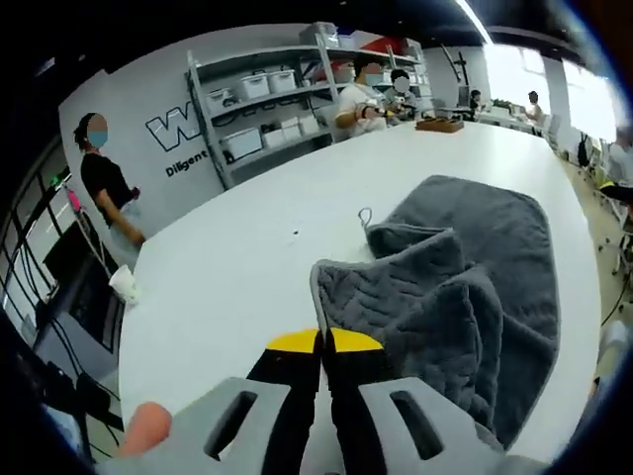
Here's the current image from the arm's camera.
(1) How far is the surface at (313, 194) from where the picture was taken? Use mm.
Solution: 563
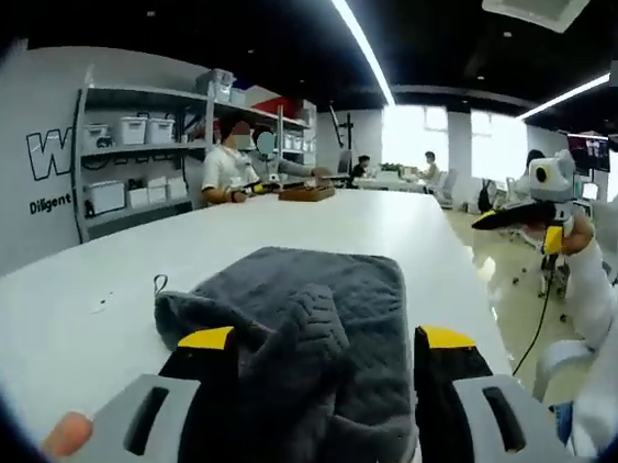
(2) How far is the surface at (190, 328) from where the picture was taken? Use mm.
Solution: 228
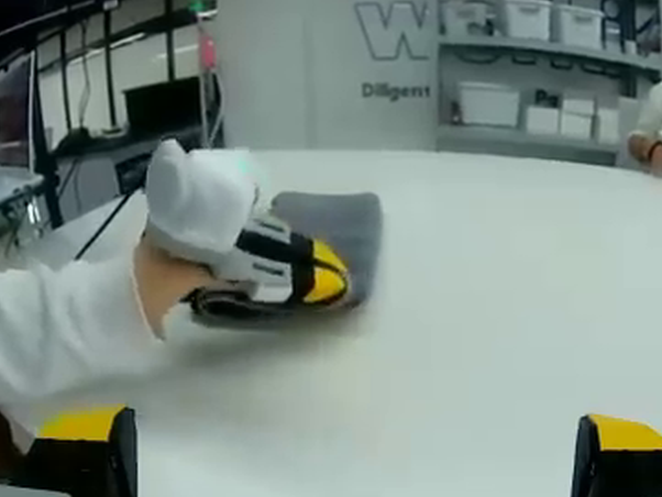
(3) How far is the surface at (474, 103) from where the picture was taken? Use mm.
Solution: 2211
